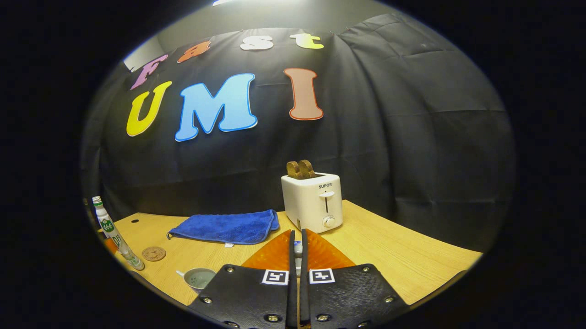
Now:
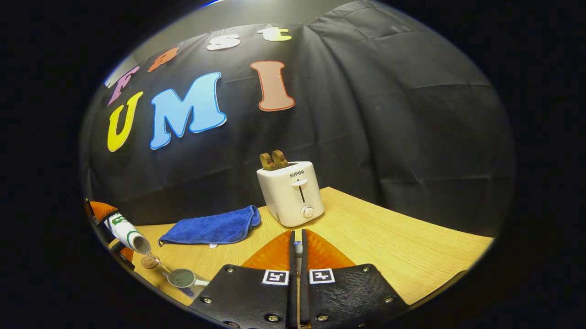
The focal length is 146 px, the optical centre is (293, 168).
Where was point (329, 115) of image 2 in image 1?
[355, 130]
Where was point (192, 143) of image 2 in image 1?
[219, 141]
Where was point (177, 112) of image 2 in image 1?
[207, 108]
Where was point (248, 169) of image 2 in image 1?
[272, 174]
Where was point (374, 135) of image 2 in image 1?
[396, 154]
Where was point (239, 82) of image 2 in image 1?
[271, 87]
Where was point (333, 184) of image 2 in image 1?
[350, 198]
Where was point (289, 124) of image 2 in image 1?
[315, 134]
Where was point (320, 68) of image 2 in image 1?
[350, 82]
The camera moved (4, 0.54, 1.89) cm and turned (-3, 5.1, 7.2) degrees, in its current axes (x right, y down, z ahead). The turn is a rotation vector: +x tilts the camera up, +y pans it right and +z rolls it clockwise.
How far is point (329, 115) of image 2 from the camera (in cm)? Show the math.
In image 1: (355, 130)
Lens distortion: too large to triangulate
Depth ≈ 58.7 cm
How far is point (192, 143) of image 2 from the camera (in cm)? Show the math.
In image 1: (219, 141)
Lens distortion: too large to triangulate
Depth ≈ 44.9 cm
